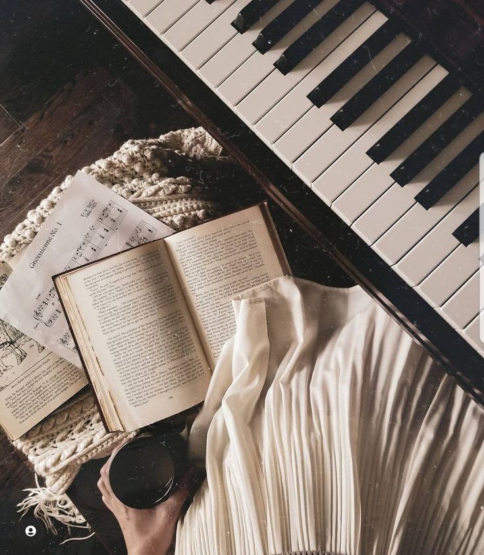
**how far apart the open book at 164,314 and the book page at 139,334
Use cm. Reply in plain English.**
About 3.5 centimeters.

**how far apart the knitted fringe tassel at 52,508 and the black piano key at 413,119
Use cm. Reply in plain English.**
About 62.8 centimeters.

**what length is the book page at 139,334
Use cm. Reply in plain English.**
I'd guess 17.9 centimeters.

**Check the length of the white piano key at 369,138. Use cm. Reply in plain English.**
Roughly 15.2 centimeters.

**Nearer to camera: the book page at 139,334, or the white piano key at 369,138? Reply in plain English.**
It's the white piano key.

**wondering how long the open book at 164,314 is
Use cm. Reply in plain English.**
That's around 26.8 centimeters.

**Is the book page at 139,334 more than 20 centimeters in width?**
No

